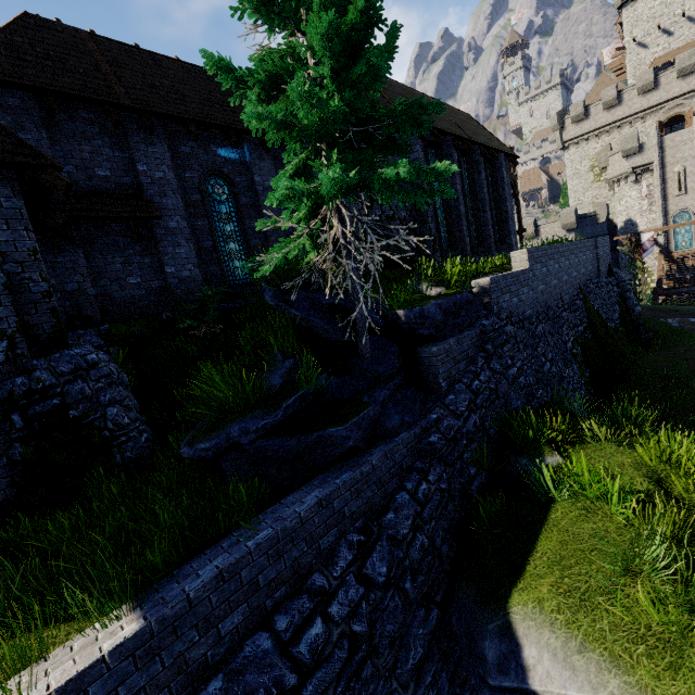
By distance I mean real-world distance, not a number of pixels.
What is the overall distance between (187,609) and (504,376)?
7688 millimetres

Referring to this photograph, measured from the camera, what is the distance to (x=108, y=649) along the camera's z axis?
3178 millimetres

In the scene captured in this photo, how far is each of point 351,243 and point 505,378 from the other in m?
4.99

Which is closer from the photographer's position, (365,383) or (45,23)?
(365,383)

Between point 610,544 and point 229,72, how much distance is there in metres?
9.54

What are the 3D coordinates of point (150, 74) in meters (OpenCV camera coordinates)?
(-6.33, -8.77, 11.16)

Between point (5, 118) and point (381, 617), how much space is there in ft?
42.4

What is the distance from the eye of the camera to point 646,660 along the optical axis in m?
3.71

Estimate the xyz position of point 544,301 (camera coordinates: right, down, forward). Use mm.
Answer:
(6802, -1593, 11992)

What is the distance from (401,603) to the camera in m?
5.22

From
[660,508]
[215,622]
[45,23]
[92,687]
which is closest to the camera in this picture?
[92,687]

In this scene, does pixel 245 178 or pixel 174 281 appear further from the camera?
pixel 245 178

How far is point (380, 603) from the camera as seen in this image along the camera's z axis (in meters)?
4.87

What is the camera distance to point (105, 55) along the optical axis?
34.6 feet

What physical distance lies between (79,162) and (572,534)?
13.7 metres

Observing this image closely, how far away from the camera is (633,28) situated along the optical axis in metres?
43.4

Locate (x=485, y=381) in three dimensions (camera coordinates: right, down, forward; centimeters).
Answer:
(318, 79, 798)

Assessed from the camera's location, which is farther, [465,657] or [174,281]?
[174,281]

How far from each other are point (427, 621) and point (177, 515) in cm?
426

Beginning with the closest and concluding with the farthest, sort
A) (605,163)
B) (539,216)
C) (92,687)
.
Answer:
(92,687)
(605,163)
(539,216)

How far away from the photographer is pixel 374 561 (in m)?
5.08

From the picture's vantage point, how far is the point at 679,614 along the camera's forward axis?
3926 mm

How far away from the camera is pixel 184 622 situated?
3627mm
